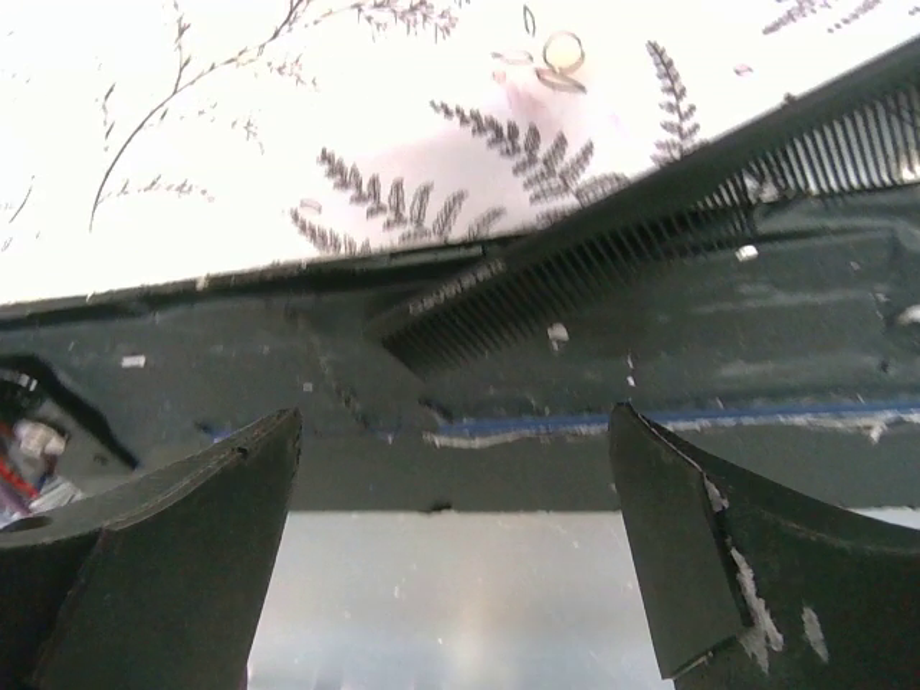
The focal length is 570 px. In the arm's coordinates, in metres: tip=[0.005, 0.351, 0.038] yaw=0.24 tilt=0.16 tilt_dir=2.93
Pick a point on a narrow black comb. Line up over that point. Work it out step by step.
Narrow black comb: pixel (844, 137)
Where the gripper would land: (470, 348)
Gap right in the picture ≈ 0.074 m
Gap up in the picture ≈ 0.070 m
Picture right, in the arm's axes = (cos(yaw), sin(yaw)) = (cos(0.24), sin(0.24)) = (0.971, 0.238)
Picture up, in the arm's axes = (-sin(yaw), cos(yaw)) = (-0.238, 0.971)
Move = gap right × picture right + gap up × picture up = 0.074 × (0.971, 0.238) + 0.070 × (-0.238, 0.971) = (0.055, 0.086) m
New position = tip + move = (0.005, 0.351) + (0.055, 0.086) = (0.060, 0.437) m
Length of the move = √(0.055² + 0.086²) = 0.102 m
Lined up before moving (within 0.02 m)? 0.102 ≥ 0.02, so no
